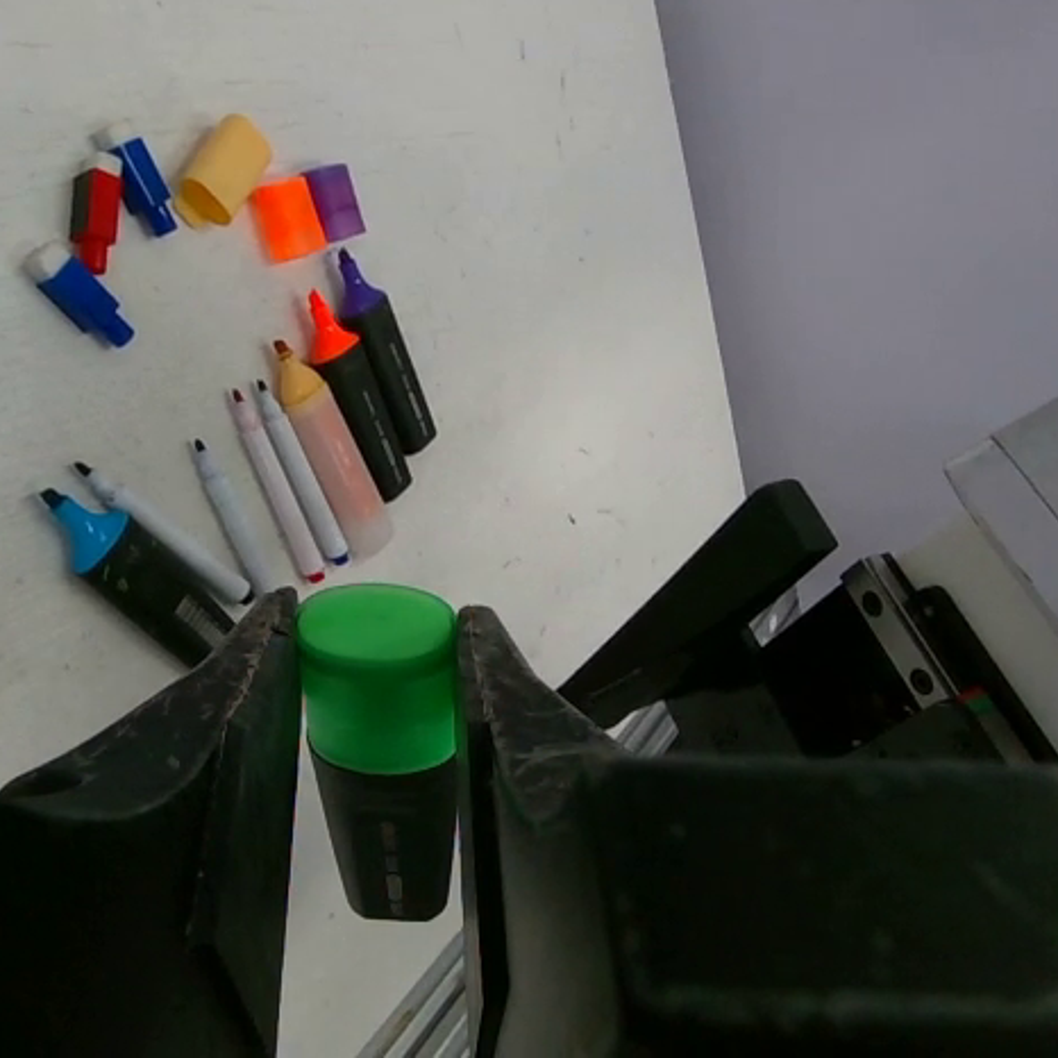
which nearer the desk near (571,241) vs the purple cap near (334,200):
the purple cap
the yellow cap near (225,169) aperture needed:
2.6 cm
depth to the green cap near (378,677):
13.4 cm
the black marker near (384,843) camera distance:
17.2 cm
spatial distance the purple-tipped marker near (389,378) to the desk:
21.7 cm
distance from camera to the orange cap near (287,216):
36.4 cm
